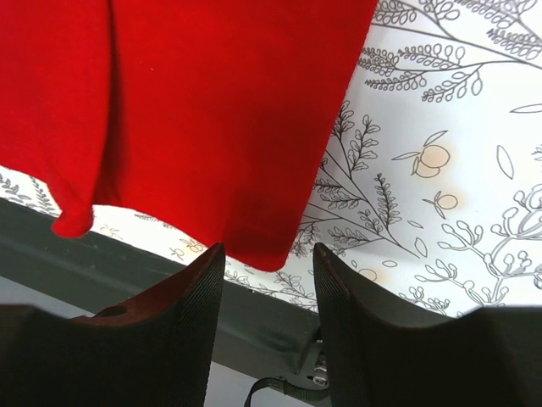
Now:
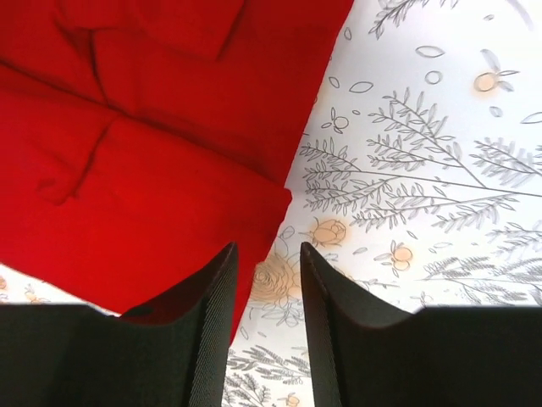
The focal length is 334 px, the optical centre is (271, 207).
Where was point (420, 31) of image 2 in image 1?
out of view
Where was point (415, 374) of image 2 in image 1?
on the gripper
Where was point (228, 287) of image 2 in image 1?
on the gripper
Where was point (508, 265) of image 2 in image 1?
out of view
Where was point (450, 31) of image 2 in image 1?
out of view
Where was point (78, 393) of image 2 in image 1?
on the gripper
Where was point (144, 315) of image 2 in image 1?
on the gripper
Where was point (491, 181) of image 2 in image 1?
out of view
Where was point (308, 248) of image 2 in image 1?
on the gripper
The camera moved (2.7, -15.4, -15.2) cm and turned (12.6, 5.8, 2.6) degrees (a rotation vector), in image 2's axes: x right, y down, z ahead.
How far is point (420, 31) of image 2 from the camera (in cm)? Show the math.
Same point in image 1: out of view, so can't triangulate
Depth ≈ 14.3 cm
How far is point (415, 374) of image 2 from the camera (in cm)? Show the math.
Same point in image 1: it moves with the camera, so can't triangulate
Depth ≈ 3.7 cm
